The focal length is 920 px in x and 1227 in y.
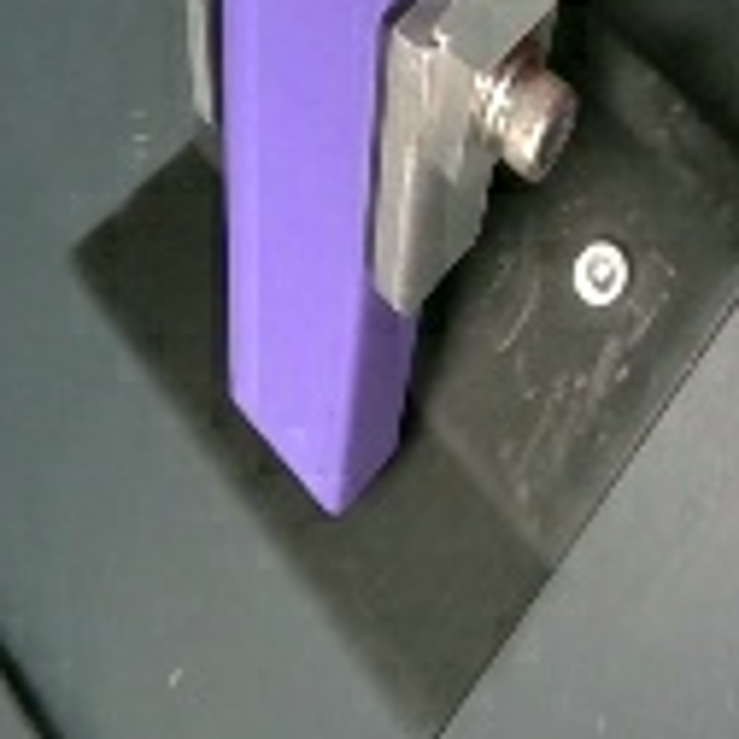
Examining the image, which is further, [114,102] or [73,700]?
[73,700]

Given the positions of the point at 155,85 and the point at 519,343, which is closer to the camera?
the point at 519,343

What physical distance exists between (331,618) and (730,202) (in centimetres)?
10.9

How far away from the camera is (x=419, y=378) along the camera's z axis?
21.4 cm

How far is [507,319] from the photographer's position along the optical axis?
8.00 inches

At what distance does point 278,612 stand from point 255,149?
4.85 inches

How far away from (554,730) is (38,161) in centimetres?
18.7

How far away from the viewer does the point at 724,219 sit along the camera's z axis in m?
0.124

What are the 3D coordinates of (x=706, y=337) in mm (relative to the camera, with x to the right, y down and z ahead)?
(66, -5, 187)

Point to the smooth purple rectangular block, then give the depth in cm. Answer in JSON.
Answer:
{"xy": [319, 143], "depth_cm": 14.1}

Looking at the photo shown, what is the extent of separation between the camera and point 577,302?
0.643 feet

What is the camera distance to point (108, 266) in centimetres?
21.7

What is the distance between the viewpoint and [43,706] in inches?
11.56

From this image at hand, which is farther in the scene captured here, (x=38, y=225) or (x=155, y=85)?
(x=38, y=225)

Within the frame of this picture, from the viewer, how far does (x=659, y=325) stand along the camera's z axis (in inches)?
7.46

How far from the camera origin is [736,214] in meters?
0.122

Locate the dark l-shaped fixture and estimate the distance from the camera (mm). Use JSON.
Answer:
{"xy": [548, 378], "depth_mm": 201}

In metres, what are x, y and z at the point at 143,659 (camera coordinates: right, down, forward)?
(-0.068, 0.065, 0.272)

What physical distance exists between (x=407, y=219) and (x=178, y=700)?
174mm
